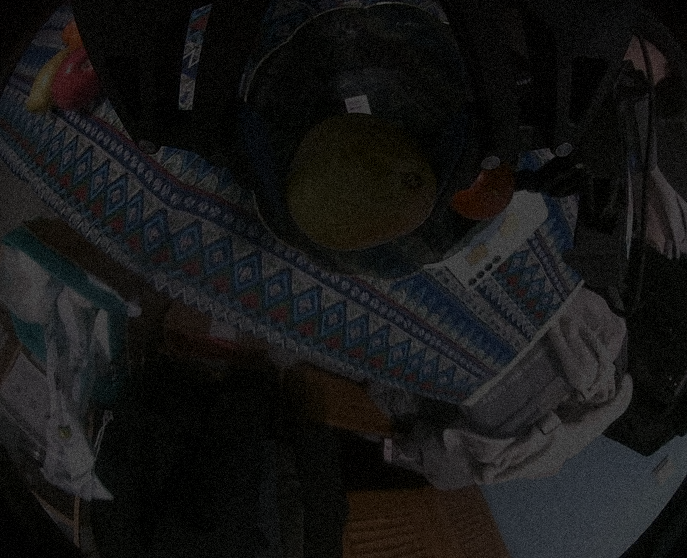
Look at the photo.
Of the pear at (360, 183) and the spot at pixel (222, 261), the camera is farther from the spot at pixel (222, 261).
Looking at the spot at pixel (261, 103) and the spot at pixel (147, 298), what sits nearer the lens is the spot at pixel (261, 103).
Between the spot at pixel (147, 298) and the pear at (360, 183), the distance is 18.4 inches.
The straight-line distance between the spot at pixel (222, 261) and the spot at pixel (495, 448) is 20.8 inches.
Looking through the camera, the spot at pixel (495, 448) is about 14.4 inches away.
